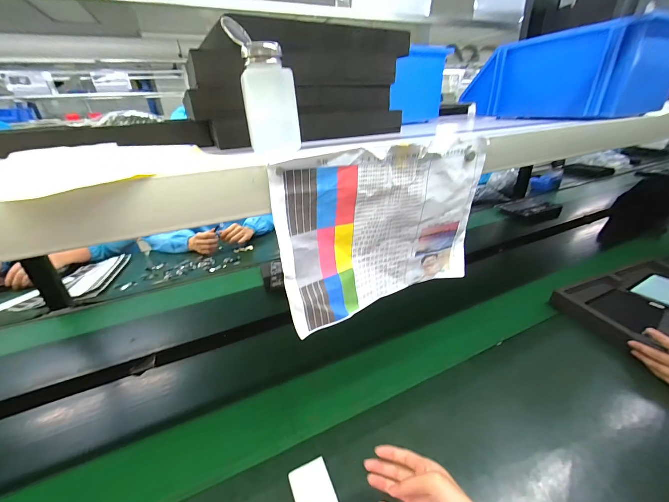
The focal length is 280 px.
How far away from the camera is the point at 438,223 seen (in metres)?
0.397

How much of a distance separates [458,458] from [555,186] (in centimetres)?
235.1

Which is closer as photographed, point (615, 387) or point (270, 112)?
point (270, 112)

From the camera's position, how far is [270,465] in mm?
462

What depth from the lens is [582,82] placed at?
0.502m

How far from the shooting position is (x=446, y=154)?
1.133ft

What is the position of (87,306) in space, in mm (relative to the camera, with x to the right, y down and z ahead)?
(-753, 169, 863)

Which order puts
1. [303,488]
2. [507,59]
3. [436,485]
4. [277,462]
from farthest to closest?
[507,59] → [277,462] → [303,488] → [436,485]

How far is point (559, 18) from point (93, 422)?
1616mm

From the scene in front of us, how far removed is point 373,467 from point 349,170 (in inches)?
14.35

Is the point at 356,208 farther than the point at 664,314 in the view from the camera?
No

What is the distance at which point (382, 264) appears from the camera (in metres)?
0.395

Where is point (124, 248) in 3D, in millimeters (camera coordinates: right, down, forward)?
(-914, -10, 1233)

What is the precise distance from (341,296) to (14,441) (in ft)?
1.993

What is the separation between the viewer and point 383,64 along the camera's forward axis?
438 mm

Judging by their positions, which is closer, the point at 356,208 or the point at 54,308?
the point at 356,208

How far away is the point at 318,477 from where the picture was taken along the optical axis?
1.341ft

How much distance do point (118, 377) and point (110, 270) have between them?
0.622m

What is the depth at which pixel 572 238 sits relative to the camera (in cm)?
176.5

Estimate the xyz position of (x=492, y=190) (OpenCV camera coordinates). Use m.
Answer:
(1.034, -0.397, 1.847)

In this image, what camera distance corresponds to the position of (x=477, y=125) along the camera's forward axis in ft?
2.456

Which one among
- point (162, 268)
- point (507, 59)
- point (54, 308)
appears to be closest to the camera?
point (507, 59)

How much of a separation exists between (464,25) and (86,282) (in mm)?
1638
